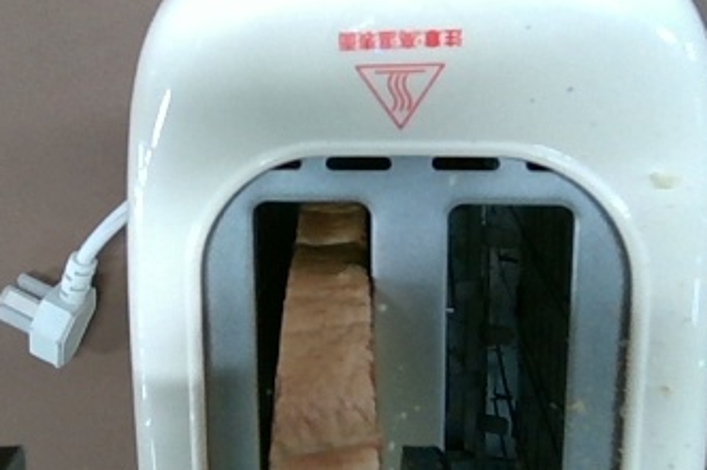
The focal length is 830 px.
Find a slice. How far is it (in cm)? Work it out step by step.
Location: (326, 392)
Edges: (270, 439), (379, 434)
Size in pixels = √((379 − 270)² + (439 − 434)²) = 109 px
Physical size ≈ 1.8 cm
Depth = focal length × physical size ÷ size in pixels = 830 × 1.8 ÷ 109 = 13.7 cm
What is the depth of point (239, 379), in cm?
18.5
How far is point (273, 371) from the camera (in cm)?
19.2
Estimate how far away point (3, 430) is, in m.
0.38
